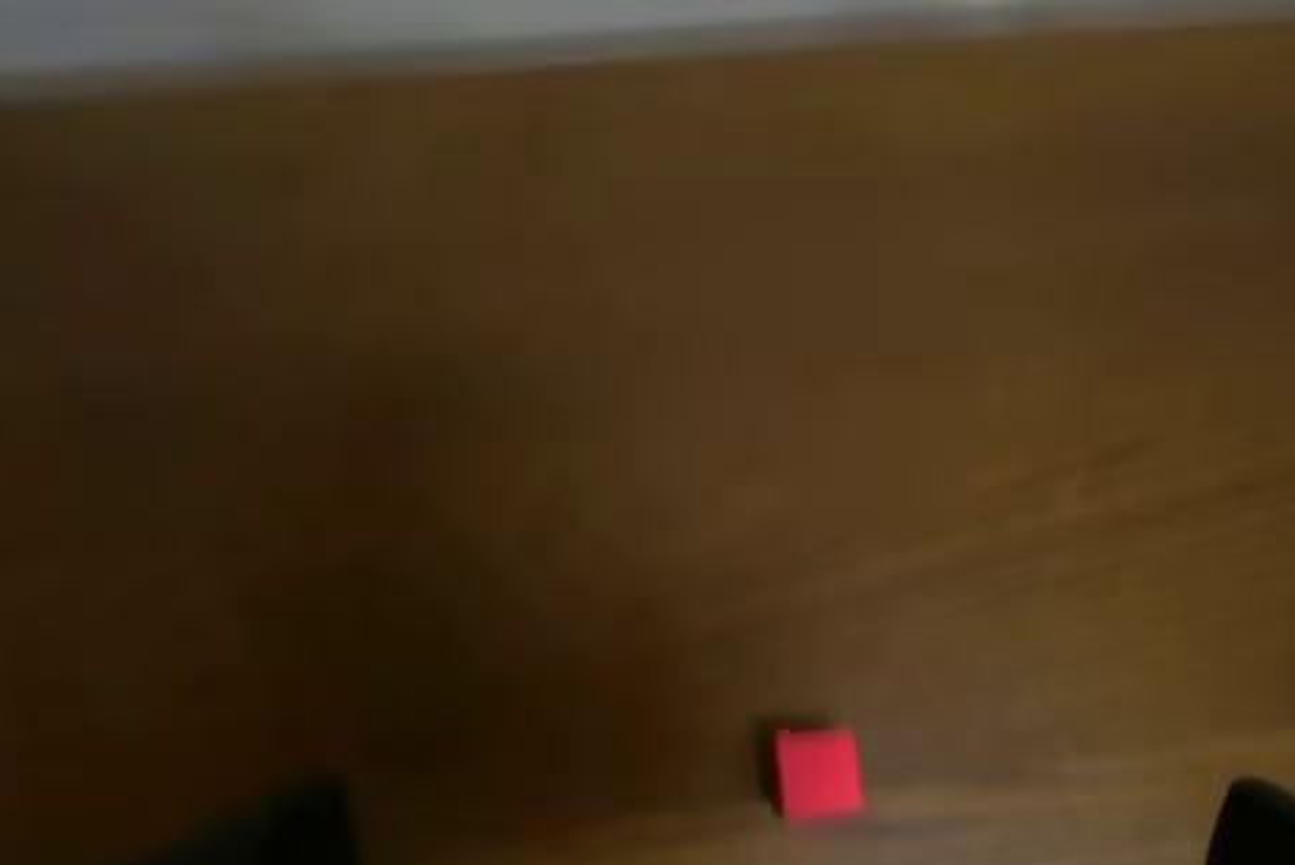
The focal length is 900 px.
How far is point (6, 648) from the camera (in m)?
0.34
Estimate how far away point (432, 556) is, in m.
0.36
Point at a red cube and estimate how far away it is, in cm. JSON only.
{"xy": [818, 750], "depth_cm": 30.6}
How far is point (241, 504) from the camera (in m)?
0.36
